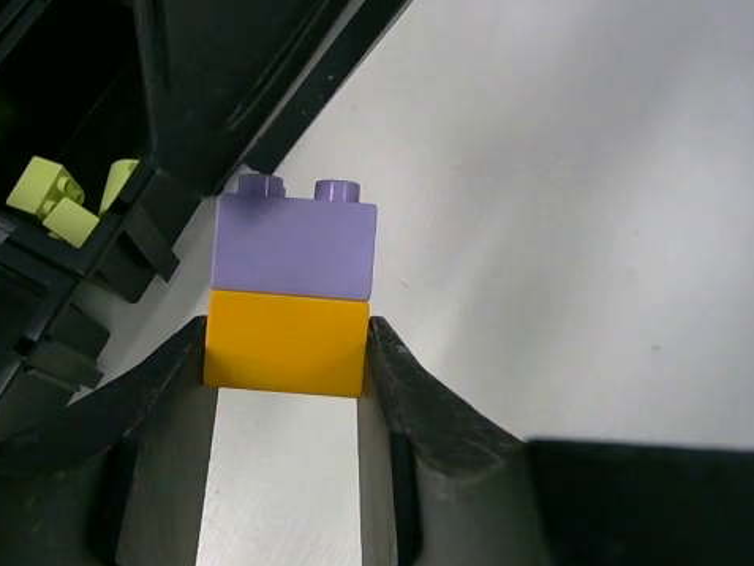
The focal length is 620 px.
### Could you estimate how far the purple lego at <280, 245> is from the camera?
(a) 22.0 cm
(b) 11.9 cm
(b) 11.9 cm

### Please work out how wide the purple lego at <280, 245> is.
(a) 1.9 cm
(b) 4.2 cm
(a) 1.9 cm

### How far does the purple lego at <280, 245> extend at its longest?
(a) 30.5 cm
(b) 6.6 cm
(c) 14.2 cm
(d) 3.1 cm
(d) 3.1 cm

